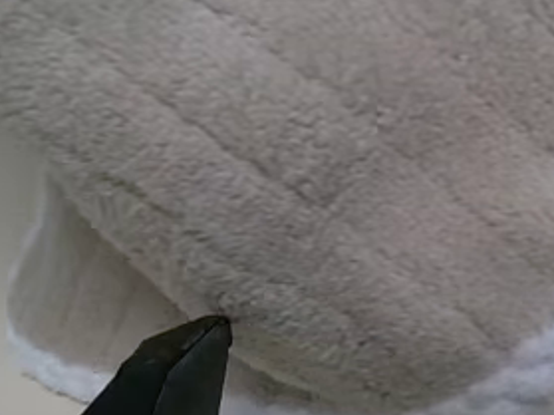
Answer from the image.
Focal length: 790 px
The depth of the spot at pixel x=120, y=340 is 197 millimeters.
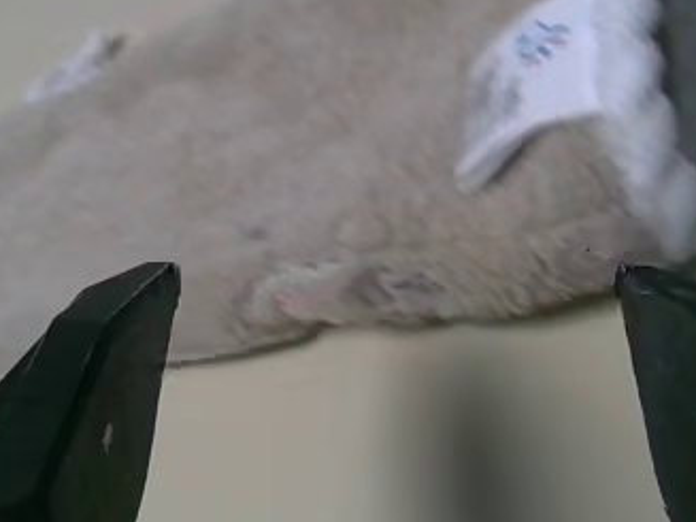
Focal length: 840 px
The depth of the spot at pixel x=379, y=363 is 165 millimeters.
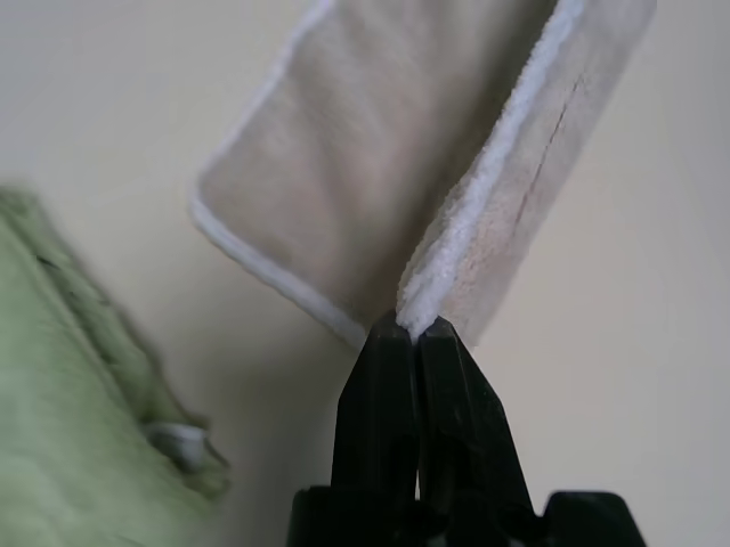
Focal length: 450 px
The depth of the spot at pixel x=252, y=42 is 235 millimeters.
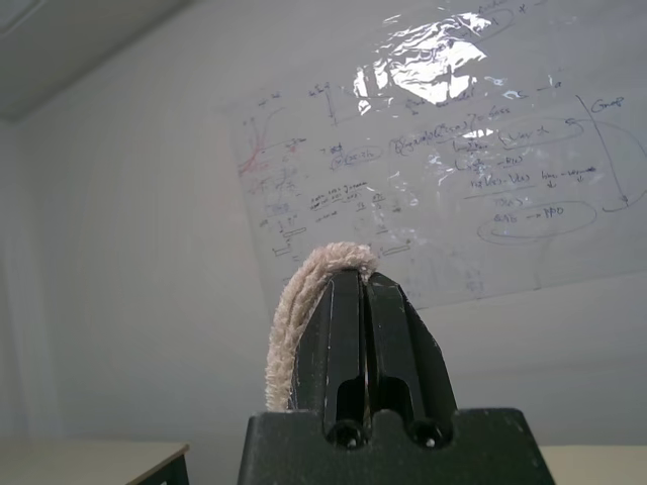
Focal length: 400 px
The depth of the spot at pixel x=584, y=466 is 724 millimeters.
